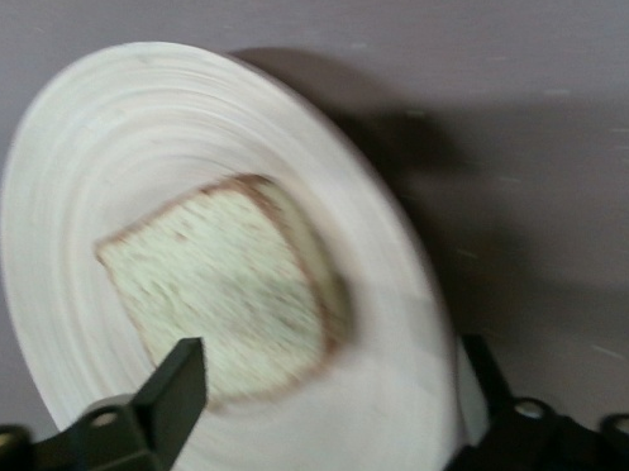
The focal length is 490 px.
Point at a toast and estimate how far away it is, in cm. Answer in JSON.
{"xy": [229, 303], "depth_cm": 26.1}
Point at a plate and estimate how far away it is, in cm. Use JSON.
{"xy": [375, 233], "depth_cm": 20.6}
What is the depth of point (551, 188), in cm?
19.7
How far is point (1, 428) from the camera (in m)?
0.102
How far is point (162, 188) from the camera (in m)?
0.270
